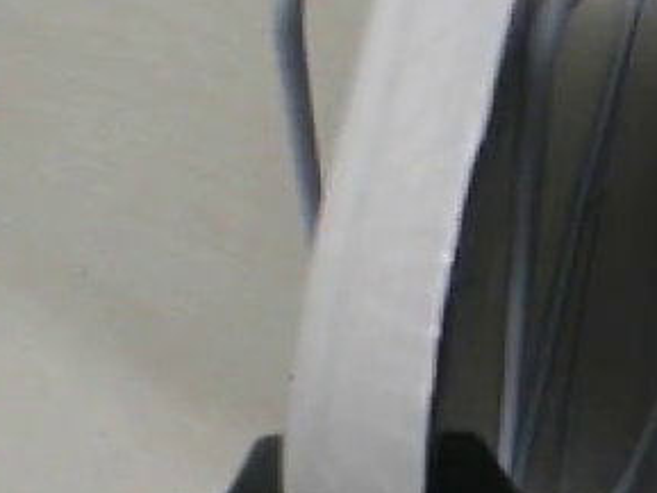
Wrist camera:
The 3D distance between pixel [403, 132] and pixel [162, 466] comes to 24 centimetres.
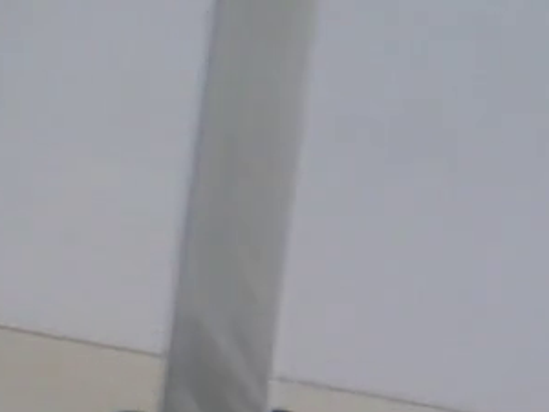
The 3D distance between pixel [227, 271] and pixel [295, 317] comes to 62 centimetres.
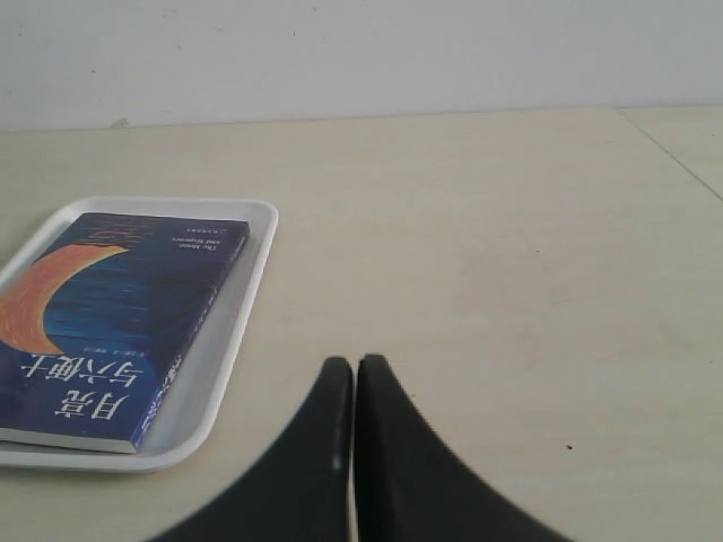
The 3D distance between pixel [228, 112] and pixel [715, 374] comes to 54 centimetres.
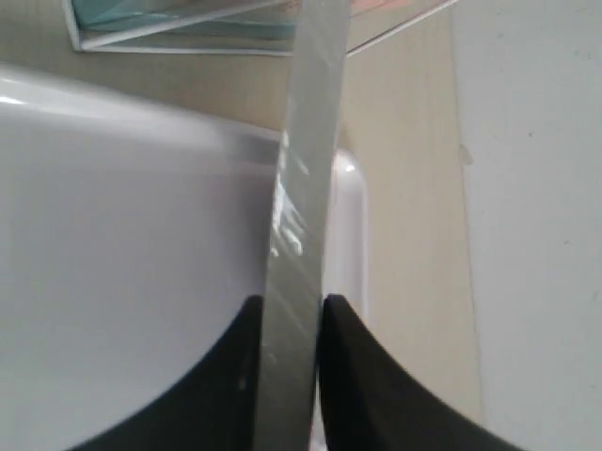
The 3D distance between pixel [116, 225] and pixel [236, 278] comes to 7 centimetres.
